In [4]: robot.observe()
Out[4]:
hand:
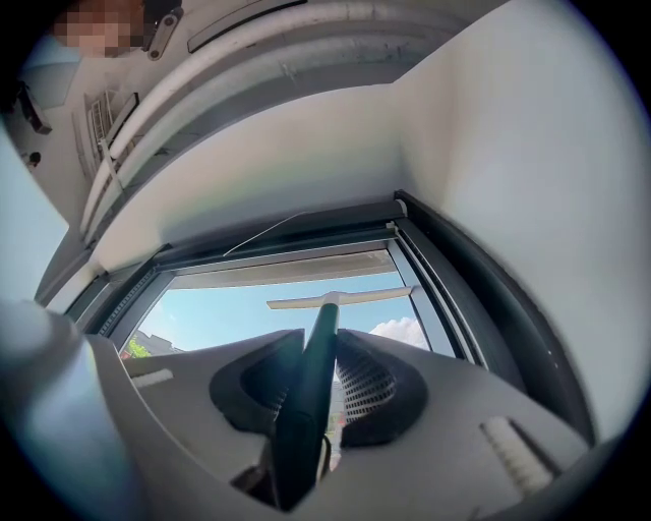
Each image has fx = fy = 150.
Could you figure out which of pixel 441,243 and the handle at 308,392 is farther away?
pixel 441,243
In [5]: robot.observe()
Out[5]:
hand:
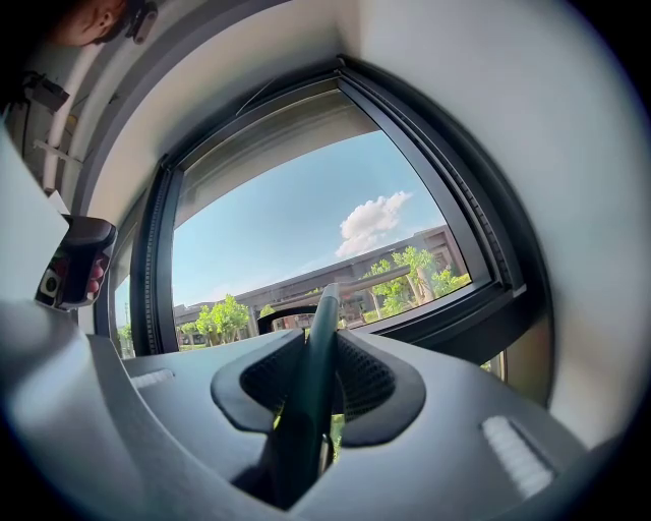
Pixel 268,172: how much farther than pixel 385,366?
around 42.2 centimeters
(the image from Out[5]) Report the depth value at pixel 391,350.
around 6.5 centimeters
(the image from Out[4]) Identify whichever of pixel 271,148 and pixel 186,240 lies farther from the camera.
pixel 186,240
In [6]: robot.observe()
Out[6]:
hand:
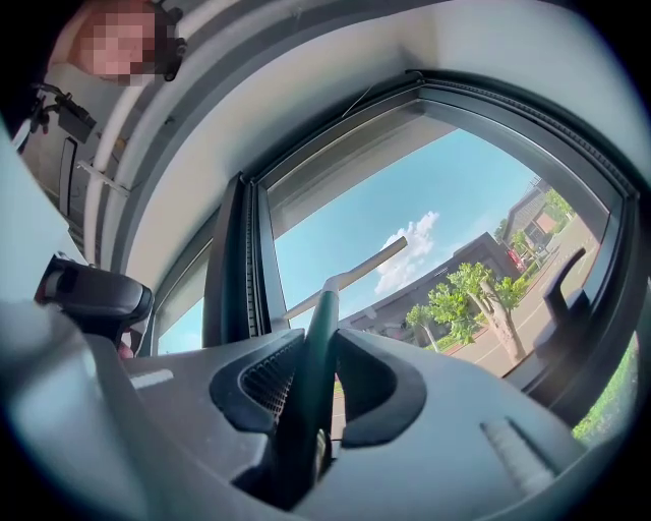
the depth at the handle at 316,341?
around 9.6 centimeters
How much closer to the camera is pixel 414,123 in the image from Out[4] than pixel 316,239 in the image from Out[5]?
19.7 centimeters
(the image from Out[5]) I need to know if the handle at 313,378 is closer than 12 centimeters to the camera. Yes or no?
yes
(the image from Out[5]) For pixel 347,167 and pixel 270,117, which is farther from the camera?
pixel 270,117
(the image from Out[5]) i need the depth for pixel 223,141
around 48.2 centimeters
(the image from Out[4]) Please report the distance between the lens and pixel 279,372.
around 7.1 centimeters
